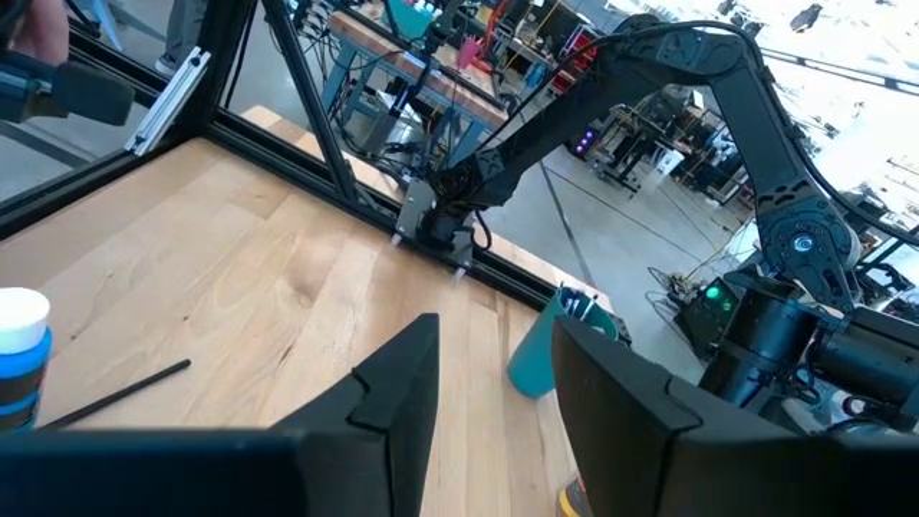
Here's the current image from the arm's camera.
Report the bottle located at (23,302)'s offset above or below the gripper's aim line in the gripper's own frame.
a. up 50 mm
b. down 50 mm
b.
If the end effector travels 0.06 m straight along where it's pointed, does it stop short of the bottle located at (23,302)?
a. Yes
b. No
a.
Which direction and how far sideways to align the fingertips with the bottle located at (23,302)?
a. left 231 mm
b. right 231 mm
a.
